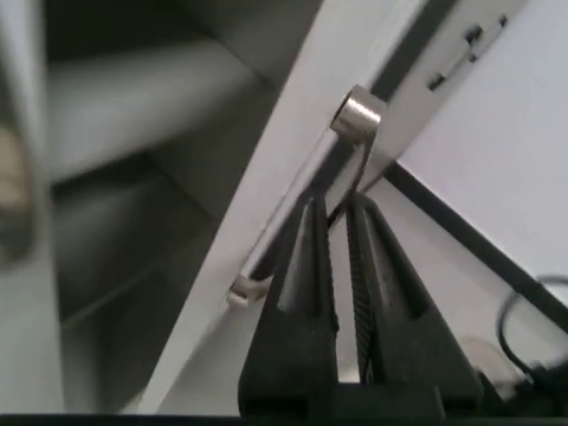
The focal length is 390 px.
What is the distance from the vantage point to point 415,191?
1210 millimetres

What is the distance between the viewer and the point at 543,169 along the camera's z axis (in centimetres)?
98.9

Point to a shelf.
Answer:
(152, 107)

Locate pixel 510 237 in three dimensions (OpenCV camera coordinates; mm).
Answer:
(674, 72, 1110)

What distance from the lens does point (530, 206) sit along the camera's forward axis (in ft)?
3.448

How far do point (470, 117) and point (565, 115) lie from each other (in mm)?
220

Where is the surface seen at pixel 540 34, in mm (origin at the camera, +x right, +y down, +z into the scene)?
(595, -414, 863)

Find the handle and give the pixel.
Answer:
(355,118)

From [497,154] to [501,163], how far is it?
29mm

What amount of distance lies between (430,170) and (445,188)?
0.243ft

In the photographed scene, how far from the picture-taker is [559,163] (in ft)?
3.153

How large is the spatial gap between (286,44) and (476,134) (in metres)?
0.896

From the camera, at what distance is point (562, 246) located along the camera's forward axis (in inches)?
41.38

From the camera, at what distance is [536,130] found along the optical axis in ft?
3.138

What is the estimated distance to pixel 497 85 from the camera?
958 millimetres

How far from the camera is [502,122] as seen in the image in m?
0.993
